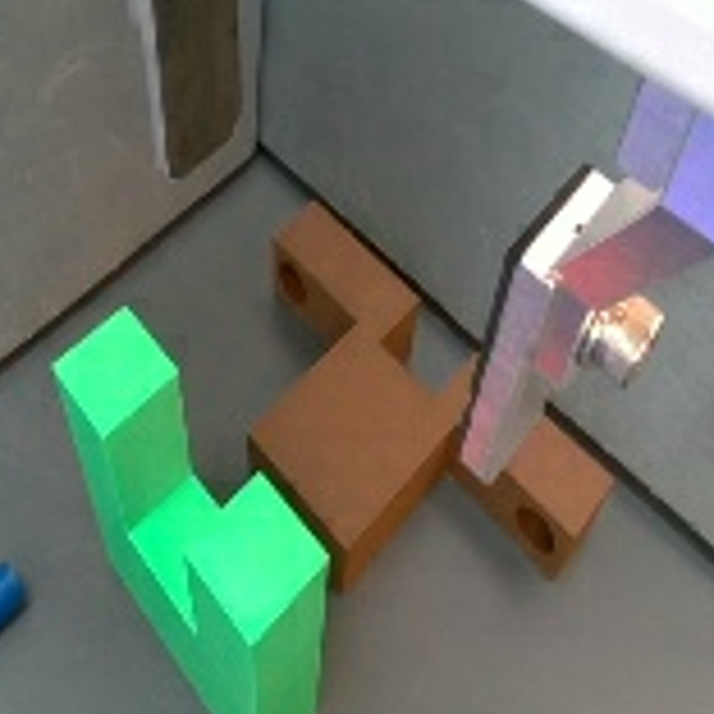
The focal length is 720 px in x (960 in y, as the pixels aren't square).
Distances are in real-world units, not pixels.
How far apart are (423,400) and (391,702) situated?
9.9 centimetres

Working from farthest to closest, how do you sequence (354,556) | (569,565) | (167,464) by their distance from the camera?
(569,565) > (354,556) > (167,464)

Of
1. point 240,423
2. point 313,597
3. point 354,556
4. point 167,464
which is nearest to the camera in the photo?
point 313,597

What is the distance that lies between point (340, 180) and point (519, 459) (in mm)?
166

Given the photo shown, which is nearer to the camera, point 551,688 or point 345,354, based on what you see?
point 551,688

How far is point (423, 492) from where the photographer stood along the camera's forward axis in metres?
0.327

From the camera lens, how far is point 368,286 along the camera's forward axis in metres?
0.355

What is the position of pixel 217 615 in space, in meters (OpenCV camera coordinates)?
(-0.040, 0.056, 0.201)

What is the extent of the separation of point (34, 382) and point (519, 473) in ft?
0.773

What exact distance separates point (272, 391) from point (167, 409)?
0.400ft

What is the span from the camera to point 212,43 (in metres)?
0.137

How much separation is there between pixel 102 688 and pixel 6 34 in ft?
0.789

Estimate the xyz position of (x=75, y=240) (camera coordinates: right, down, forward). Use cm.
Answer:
(-14.9, -4.6, 36.9)

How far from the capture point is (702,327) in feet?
1.071

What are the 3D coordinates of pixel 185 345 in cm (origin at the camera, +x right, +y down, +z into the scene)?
(-8.9, -0.4, 36.8)

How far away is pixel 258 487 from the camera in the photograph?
21.2 centimetres

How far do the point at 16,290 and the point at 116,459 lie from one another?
0.163m

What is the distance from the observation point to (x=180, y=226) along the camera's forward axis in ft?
1.349

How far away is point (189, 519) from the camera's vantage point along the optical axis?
0.256 m

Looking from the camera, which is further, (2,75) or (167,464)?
(2,75)

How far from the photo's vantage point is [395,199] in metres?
0.390

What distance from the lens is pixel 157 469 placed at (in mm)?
247

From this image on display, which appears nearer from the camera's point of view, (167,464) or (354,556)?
(167,464)
